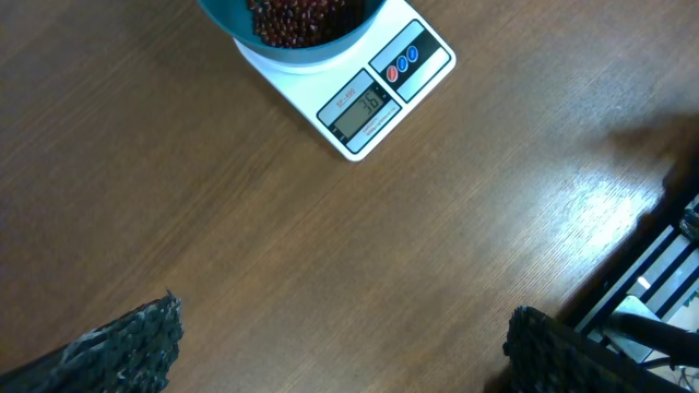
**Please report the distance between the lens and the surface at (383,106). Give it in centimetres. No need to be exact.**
35 cm

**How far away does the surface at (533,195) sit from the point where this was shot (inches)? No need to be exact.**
14 in

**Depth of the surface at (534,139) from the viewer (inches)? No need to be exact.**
14 in

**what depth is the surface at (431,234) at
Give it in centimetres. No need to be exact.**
36 cm

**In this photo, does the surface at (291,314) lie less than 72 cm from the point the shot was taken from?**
yes

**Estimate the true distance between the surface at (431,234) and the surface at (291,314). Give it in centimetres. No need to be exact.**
16 cm

